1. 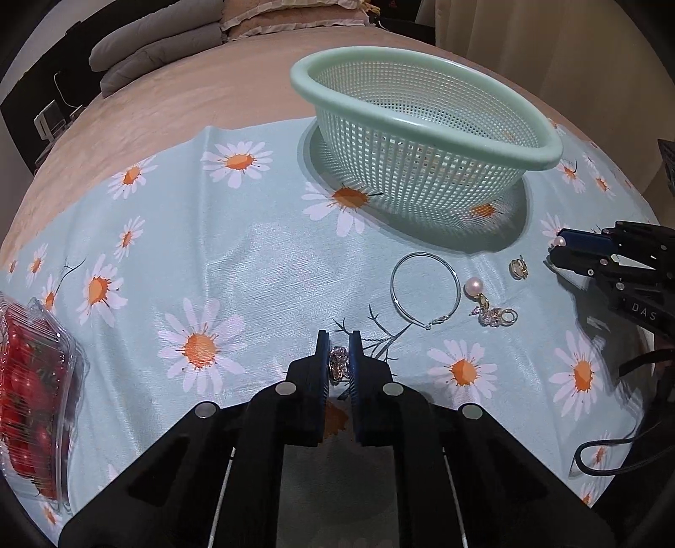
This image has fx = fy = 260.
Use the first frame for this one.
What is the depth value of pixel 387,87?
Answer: Roughly 21.9 cm.
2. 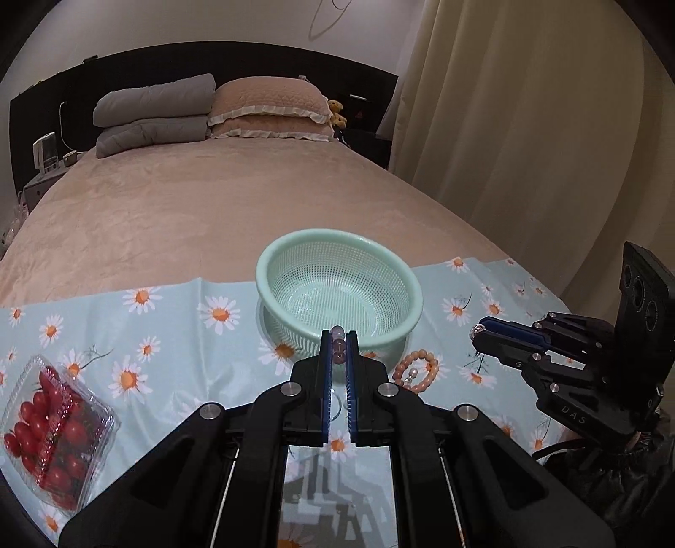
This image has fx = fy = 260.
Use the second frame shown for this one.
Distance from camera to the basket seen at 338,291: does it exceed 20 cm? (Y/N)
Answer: Y
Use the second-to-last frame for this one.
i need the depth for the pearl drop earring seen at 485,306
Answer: 13.6 cm from the camera.
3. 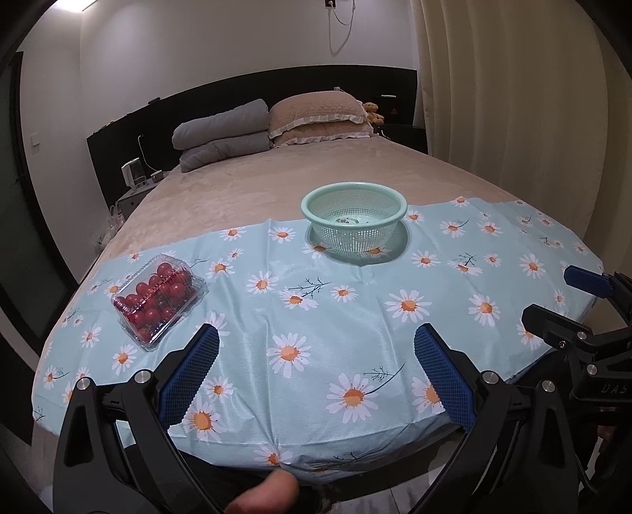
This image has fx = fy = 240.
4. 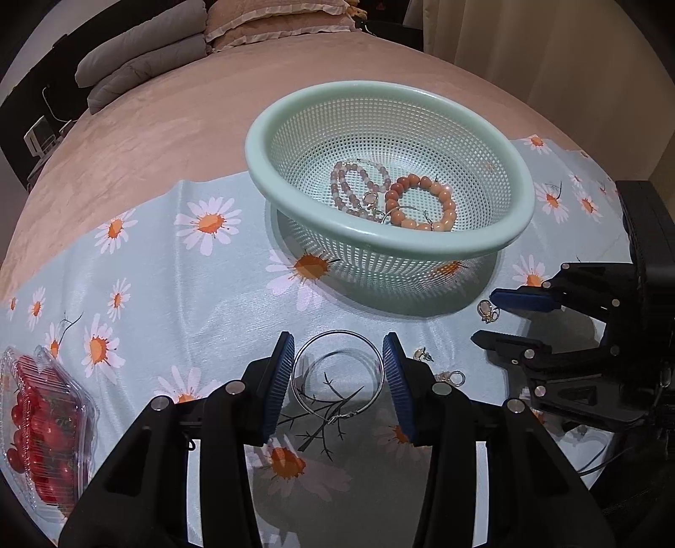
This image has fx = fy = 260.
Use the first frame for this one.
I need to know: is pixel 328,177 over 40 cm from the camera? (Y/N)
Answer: N
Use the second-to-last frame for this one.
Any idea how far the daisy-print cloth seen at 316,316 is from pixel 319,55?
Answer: 202.7 cm
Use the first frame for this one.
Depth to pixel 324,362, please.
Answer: It's roughly 9.7 cm from the lens.
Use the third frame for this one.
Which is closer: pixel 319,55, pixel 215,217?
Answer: pixel 215,217
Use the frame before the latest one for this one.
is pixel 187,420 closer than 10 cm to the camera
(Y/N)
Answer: N
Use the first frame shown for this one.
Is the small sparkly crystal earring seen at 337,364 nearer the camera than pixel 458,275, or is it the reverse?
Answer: The small sparkly crystal earring seen at 337,364 is closest.
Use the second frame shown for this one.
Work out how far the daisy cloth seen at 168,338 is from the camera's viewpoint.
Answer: The depth is 26.3 cm.
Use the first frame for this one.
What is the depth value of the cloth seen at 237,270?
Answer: The depth is 14.0 cm.
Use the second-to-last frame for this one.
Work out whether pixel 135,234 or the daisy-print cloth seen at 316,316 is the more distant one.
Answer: The farther one is pixel 135,234.
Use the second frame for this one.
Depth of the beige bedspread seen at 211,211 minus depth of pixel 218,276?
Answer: 14.0 cm more distance.
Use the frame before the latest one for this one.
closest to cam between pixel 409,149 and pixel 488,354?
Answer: Pixel 488,354.
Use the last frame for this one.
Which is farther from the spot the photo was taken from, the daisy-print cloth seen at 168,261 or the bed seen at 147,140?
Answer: That's the bed.
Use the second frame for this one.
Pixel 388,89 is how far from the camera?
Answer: 164.2 cm.
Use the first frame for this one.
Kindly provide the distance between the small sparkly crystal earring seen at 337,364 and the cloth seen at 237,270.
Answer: Approximately 7.6 cm.
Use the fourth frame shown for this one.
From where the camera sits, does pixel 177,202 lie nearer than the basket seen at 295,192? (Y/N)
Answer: N
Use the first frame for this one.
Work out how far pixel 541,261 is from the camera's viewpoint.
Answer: That's 15.5 cm.
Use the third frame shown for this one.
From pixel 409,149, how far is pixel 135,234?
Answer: Around 133.2 cm.
